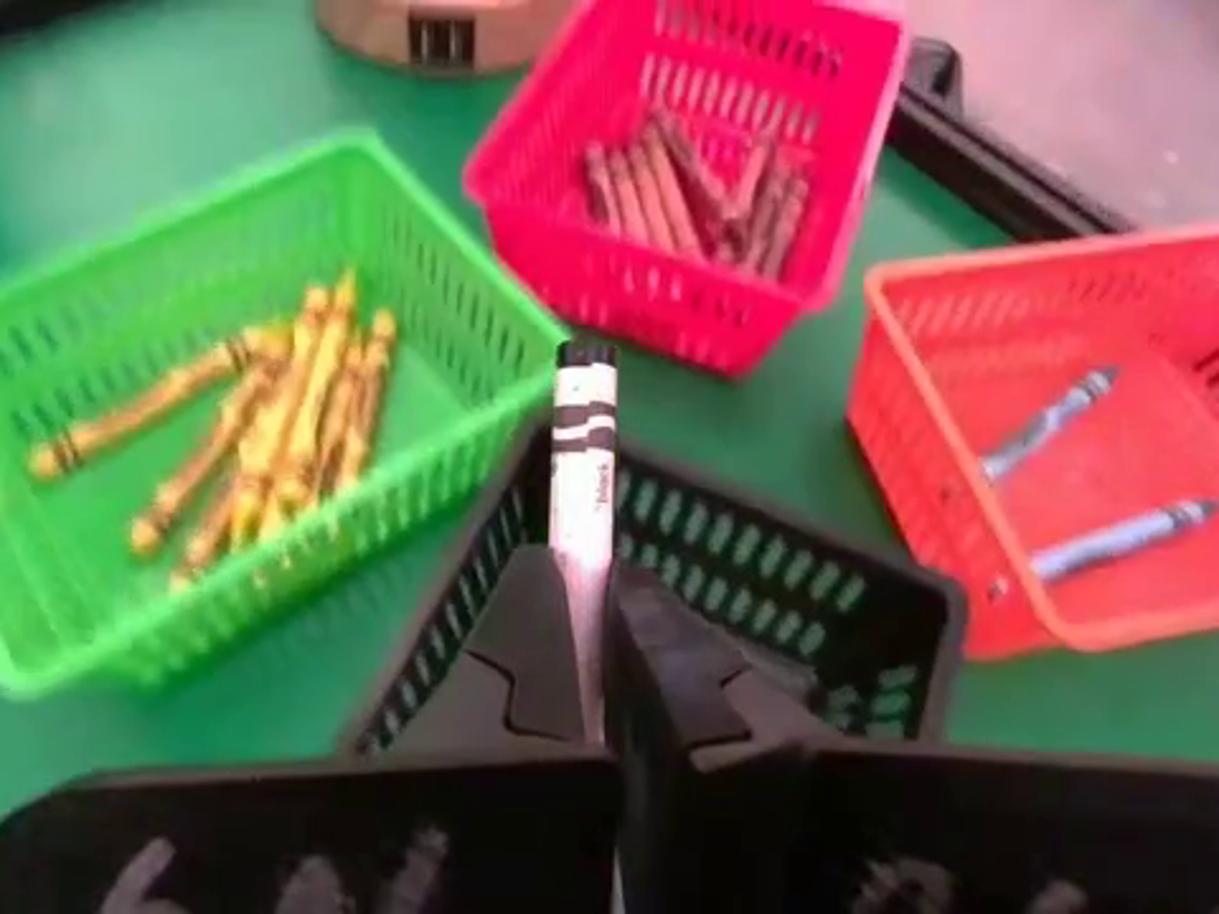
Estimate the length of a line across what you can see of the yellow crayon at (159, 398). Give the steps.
True span ~ 8.6 cm
Edge pixels: (32, 467), (287, 330)
Apparent span = sqrt((287 - 32)**2 + (467 - 330)**2) = 289 px
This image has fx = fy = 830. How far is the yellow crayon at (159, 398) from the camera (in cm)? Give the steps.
Depth = focal length * true span / apparent span = 830 * 8.6 / 289 = 24.7 cm
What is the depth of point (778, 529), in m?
0.200
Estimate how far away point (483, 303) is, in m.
0.235
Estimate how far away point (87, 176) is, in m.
0.318
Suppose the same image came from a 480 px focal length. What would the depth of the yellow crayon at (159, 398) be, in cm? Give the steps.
Depth = focal length * true span / apparent span = 480 * 8.6 / 289 = 14.3 cm
